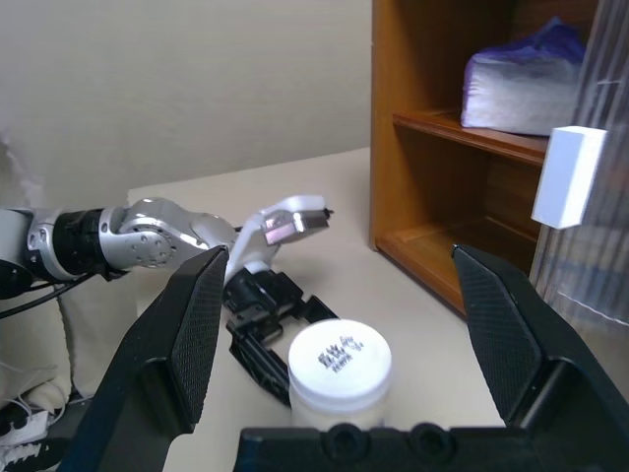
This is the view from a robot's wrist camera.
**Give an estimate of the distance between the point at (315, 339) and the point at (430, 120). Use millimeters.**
251 millimeters

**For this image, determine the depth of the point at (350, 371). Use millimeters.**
199 millimeters

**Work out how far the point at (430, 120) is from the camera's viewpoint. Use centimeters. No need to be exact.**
37 centimeters

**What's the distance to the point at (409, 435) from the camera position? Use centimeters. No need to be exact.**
6 centimeters

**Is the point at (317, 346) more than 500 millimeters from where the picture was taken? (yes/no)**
No

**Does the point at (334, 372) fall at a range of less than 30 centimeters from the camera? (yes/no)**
Yes

